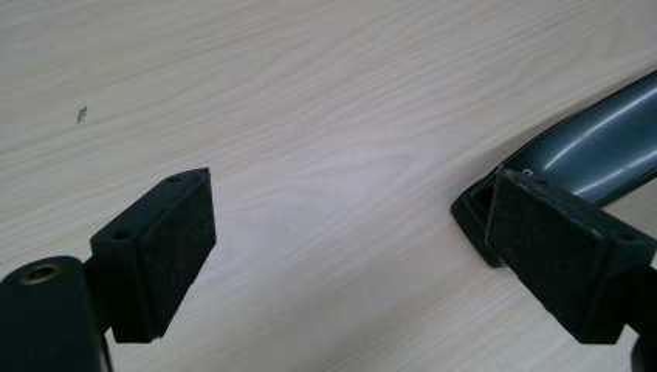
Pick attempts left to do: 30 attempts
At what distance from the camera does point column 149, row 67 appear in mm? Roughly is fine. 264mm
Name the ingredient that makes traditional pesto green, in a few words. Fresh basil leaves
I need to know which of point column 368, row 75 and point column 467, row 272 is farther from the camera. point column 368, row 75
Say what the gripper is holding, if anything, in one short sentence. The gripper isn't holding anything.
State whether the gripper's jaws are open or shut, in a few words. Wide open
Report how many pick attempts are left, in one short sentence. There are 30 pick attempts left.
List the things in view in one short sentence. In view are two black gripper jaws, a dark glossy object that looks like a stapler, and a pale wood-grain surface with a small dark mark.
